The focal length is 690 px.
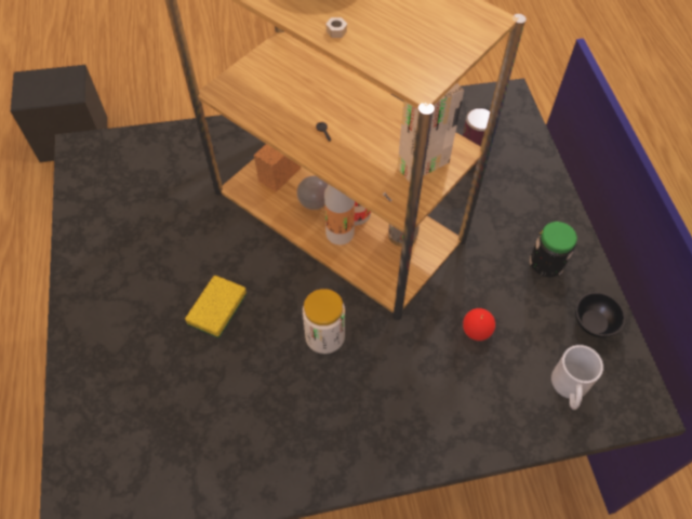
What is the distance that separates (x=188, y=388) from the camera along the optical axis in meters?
1.303

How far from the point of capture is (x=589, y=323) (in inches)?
53.89

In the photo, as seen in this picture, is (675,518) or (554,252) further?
(675,518)

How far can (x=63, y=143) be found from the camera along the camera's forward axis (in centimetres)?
162.4

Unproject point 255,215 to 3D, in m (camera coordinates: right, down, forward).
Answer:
(-0.196, -0.095, 1.507)

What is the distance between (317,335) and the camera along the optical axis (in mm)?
1272

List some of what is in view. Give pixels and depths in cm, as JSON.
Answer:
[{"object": "jar", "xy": [323, 320], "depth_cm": 123.3}, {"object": "nut", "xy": [336, 27], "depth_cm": 97.0}, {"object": "sponge", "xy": [216, 306], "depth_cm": 136.8}, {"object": "box", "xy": [274, 168], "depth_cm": 147.1}]

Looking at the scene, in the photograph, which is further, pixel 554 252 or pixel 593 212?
pixel 593 212

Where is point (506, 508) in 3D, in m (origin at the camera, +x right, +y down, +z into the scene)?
(0.462, 0.718, 1.948)

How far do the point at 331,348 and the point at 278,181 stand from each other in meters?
0.414

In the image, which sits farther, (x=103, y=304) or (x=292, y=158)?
(x=103, y=304)

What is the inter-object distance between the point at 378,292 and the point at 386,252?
99 mm

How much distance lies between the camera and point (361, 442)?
1.246 m

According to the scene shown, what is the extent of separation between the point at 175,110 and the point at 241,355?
169.6cm

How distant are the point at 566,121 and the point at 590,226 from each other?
43.4 cm

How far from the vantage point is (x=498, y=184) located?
156.6cm

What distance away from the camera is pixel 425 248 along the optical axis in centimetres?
146.0

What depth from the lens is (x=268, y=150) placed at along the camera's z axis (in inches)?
58.41
